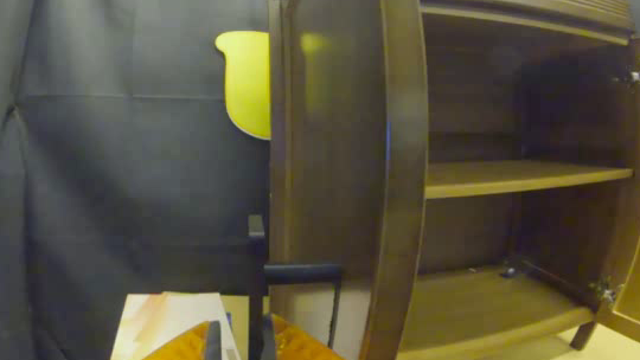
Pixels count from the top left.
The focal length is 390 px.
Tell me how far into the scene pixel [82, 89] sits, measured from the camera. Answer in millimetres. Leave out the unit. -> 760
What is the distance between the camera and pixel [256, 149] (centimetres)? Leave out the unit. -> 91.4
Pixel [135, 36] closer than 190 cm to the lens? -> yes
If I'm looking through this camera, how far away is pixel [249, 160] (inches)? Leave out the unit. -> 35.9
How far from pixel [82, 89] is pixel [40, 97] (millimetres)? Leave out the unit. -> 113
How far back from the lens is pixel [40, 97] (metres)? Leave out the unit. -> 0.715
